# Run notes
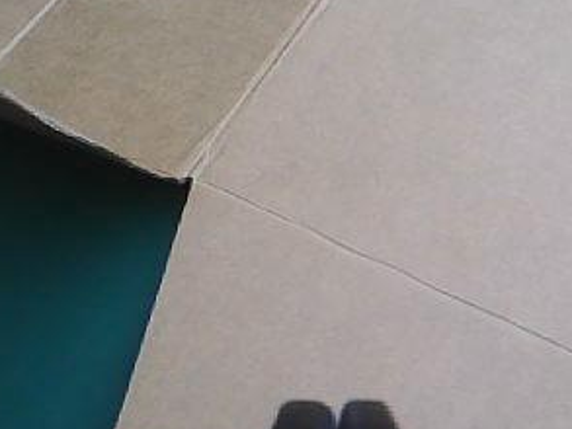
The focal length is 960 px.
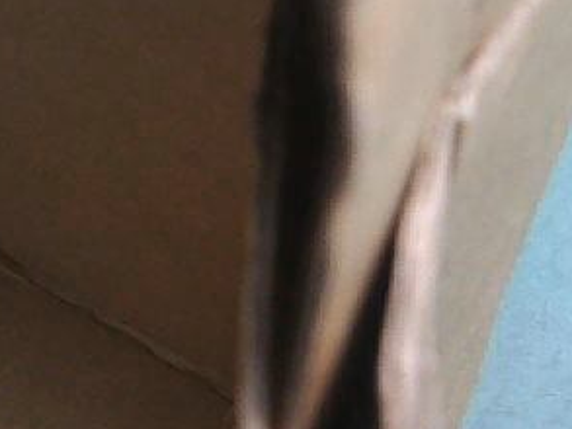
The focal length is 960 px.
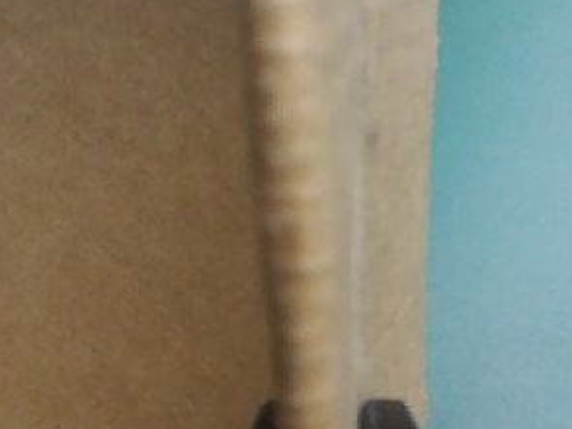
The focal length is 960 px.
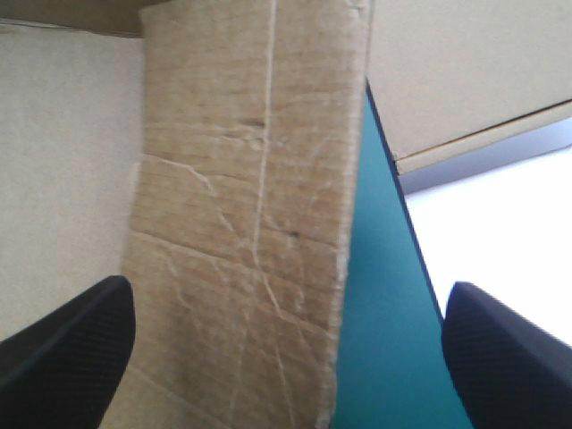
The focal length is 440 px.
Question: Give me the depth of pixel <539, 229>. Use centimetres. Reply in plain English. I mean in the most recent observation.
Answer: 22 centimeters, roughly.

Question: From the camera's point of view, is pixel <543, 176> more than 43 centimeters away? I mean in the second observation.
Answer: nope

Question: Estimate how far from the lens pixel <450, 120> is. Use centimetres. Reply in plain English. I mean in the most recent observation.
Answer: 22 centimeters from the camera.

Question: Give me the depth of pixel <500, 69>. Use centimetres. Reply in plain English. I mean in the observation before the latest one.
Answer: Pixel <500, 69> sits about 48 centimeters away.

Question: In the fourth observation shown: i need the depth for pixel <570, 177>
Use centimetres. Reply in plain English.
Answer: Estimated at 21 centimeters.

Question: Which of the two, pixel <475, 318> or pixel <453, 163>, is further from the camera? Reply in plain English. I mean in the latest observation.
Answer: The farther one is pixel <453, 163>.

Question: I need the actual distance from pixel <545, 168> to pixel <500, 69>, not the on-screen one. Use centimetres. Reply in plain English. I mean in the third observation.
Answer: I'd say 6 centimeters.

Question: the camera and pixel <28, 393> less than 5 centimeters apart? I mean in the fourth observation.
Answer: nope

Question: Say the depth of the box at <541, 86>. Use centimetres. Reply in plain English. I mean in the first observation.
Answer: Depth: 34 centimeters.

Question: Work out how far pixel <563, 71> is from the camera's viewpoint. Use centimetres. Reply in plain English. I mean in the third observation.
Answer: Estimated at 47 centimeters.

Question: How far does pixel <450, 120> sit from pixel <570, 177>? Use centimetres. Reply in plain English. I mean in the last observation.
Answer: Around 6 centimeters, point to point.

